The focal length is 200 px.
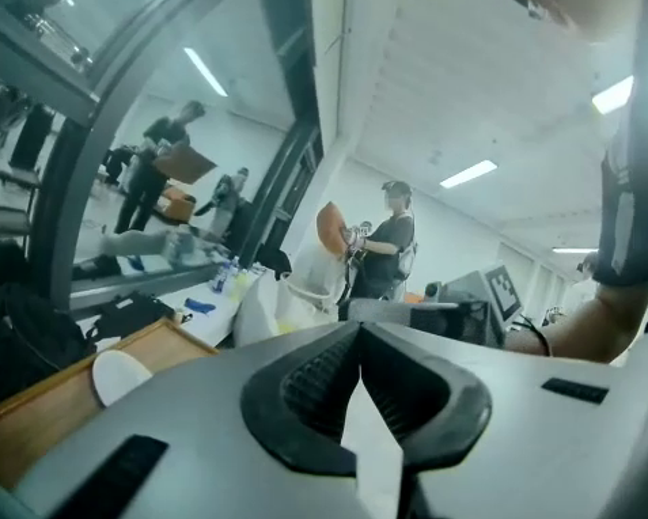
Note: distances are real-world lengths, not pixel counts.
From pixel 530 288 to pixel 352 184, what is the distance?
541.2cm

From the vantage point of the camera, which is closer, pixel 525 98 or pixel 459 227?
pixel 525 98

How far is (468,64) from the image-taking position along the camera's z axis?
1.01m

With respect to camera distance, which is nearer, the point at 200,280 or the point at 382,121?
the point at 200,280

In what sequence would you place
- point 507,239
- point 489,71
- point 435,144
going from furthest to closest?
point 507,239
point 435,144
point 489,71

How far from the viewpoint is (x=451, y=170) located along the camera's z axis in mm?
2740

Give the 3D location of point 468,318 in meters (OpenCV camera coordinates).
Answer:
(0.132, 0.060, 0.164)

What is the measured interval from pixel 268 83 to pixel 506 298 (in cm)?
398.7

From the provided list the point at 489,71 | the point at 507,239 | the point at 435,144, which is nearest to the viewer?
the point at 489,71

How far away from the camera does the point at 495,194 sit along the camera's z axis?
268.4 centimetres

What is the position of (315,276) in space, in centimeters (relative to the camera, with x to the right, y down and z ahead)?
(-15.7, 32.4, 393.3)

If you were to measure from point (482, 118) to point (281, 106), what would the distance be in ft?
11.16

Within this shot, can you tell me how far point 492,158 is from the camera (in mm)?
1963

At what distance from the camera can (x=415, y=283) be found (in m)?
4.00

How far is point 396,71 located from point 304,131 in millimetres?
1193

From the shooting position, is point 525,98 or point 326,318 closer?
point 525,98

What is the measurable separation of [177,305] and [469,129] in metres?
3.14

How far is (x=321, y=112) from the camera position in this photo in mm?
1715

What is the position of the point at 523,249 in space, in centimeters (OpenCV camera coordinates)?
(500.1, -6.2, 377.7)

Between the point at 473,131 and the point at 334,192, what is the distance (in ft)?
8.84

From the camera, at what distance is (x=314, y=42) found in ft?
2.81

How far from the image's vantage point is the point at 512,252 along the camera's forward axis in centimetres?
384.5

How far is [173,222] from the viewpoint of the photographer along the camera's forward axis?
12.180 feet
